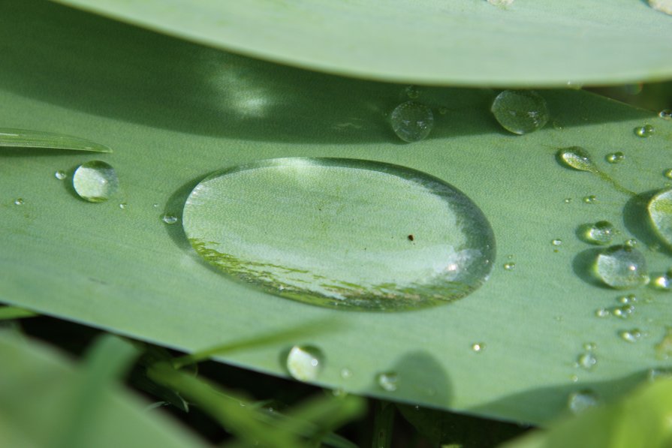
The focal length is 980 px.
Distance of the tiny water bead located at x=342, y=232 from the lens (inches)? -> It's roughly 2 in from the lens.
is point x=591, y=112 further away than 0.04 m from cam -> Yes
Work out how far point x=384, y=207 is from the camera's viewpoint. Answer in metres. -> It's about 0.05 m away.
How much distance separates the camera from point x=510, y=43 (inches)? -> Roughly 2 in.
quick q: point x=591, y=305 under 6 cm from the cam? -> Yes
